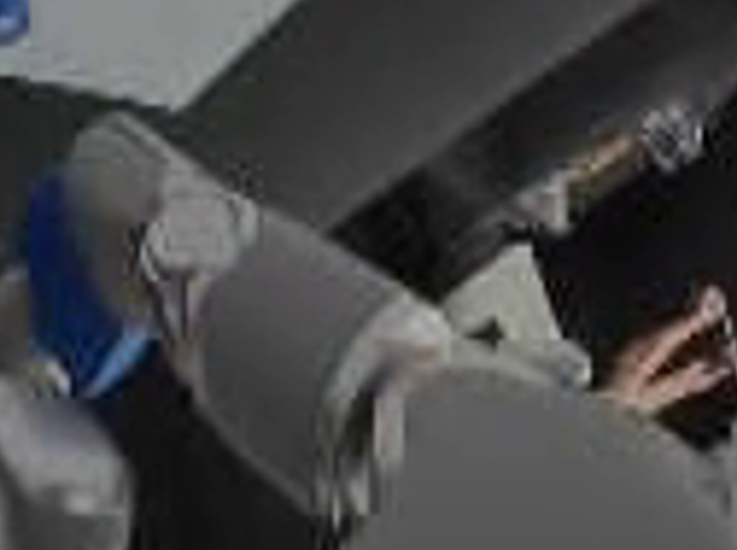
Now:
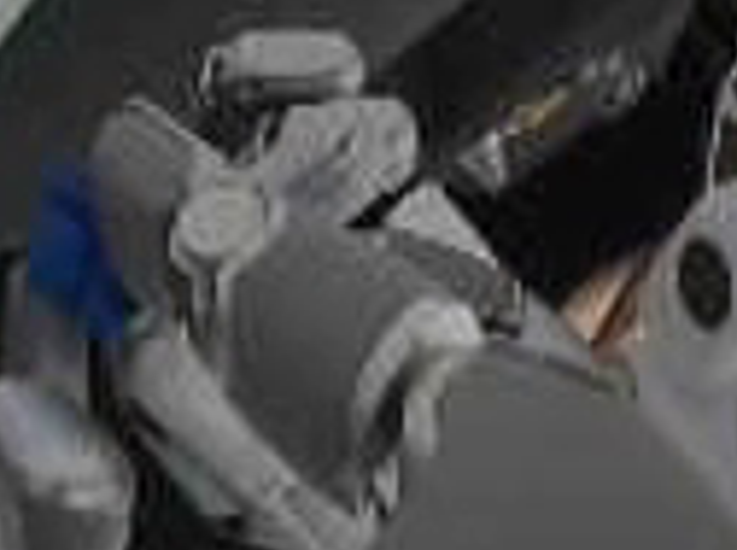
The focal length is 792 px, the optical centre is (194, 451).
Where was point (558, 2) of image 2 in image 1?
[627, 57]
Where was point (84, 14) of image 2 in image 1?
[276, 61]
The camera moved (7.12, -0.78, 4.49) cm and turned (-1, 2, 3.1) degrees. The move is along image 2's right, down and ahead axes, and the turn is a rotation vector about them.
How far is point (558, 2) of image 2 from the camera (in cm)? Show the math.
Match in image 1: (627, 57)
Lens distortion: too large to triangulate
Estimated depth ≈ 115.4 cm
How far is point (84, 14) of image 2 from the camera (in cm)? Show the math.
Match in image 1: (276, 61)
Lens distortion: too large to triangulate
Estimated depth ≈ 34.7 cm
